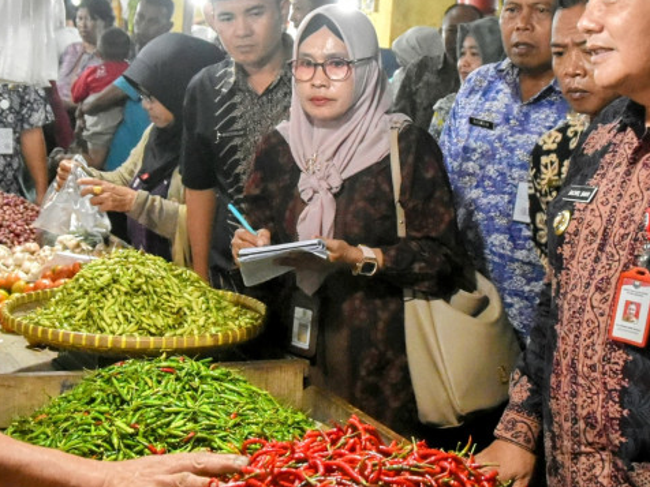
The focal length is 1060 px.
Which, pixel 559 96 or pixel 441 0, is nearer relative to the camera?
pixel 559 96

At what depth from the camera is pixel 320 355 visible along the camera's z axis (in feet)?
10.7

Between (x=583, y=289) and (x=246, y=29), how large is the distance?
2.19m

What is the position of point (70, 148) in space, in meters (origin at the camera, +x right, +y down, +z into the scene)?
(-1.38, -0.52, 5.77)

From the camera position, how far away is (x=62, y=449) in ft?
7.95

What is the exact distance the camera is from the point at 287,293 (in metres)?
3.45

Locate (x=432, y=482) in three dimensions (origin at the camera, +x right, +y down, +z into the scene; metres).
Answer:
(0.17, 0.37, 1.68)

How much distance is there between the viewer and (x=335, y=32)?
328 centimetres

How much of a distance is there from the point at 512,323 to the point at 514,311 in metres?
0.11

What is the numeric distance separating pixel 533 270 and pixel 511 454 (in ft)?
3.65

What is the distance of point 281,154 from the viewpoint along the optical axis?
3.45 meters

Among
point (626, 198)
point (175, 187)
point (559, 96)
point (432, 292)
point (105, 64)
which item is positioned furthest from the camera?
point (105, 64)

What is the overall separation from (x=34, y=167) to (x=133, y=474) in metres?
4.03

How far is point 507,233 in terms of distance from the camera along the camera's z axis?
137 inches

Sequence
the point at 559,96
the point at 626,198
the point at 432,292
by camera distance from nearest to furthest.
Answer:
the point at 626,198, the point at 432,292, the point at 559,96

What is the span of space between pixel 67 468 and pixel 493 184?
2230 mm

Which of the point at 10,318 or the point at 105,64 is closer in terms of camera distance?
the point at 10,318

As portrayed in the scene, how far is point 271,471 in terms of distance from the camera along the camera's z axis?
5.63 feet

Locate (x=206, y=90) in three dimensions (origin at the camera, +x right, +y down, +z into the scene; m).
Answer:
(-0.45, -0.59, 4.06)

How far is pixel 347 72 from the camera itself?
10.7 feet

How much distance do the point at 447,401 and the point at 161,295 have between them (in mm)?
886

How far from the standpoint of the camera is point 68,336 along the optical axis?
292cm

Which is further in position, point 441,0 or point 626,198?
point 441,0
